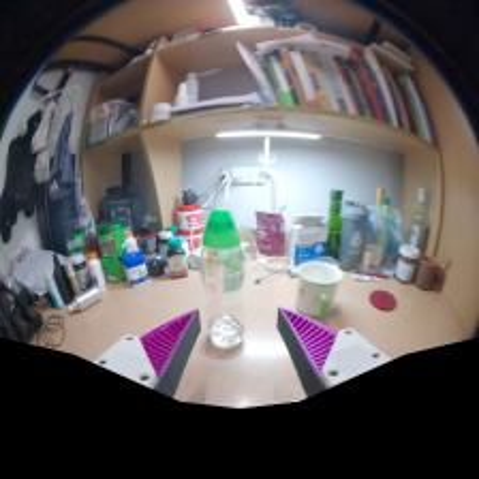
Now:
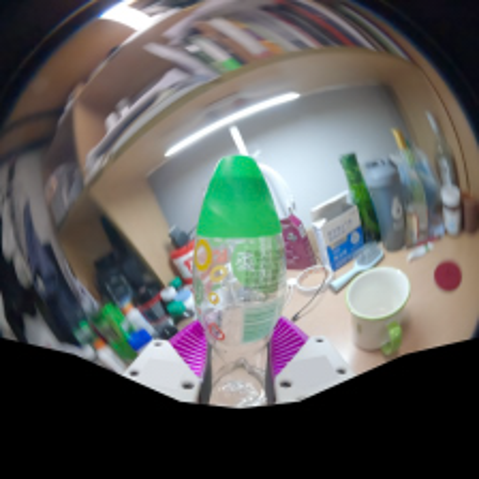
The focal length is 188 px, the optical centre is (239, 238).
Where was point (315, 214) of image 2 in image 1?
[296, 219]
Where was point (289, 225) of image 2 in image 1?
[275, 219]
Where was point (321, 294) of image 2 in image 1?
[281, 274]
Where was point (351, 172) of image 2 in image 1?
[335, 203]
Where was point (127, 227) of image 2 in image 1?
[156, 172]
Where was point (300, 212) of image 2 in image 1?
[286, 214]
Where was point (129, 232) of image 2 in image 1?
[156, 176]
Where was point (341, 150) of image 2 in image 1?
[334, 185]
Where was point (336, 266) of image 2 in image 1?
[298, 261]
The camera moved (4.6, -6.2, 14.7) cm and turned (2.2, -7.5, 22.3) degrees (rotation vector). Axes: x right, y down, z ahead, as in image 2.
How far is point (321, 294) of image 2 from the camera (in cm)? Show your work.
Match in image 1: (281, 274)
Lens distortion: too large to triangulate
Depth by eye ≈ 36.8 cm
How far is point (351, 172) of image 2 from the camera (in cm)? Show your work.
Match in image 1: (335, 203)
Lens distortion: too large to triangulate
Depth by eye ≈ 38.4 cm
